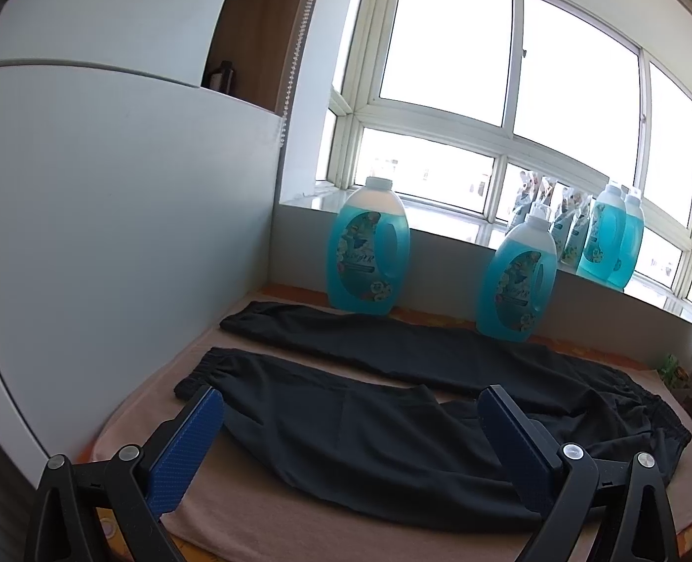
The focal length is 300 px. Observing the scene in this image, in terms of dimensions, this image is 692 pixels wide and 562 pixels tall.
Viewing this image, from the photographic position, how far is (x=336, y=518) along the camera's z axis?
20.6cm

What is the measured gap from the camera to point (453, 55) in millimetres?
1039

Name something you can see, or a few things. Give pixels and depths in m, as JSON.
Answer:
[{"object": "black pants", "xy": [382, 416], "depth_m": 0.328}]

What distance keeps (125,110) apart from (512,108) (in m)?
1.433

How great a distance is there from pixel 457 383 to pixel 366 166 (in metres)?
1.129

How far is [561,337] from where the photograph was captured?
633mm

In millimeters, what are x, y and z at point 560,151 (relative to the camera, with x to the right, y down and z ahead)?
(1019, -639, 1101)

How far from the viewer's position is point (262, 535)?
0.177m

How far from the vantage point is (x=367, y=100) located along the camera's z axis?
1.157 meters

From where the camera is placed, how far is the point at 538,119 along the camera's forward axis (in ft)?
3.514

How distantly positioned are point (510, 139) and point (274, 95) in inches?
42.61

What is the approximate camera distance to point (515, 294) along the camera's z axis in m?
0.550

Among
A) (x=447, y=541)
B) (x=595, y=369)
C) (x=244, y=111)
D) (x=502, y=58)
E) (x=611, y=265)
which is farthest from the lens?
(x=502, y=58)

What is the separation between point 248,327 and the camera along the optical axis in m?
0.461

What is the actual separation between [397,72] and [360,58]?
0.578ft

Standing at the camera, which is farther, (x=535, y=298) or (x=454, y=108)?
(x=454, y=108)

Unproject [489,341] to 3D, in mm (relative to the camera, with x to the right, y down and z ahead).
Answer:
(275, 113, 531)

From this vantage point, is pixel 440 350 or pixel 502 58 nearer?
pixel 440 350
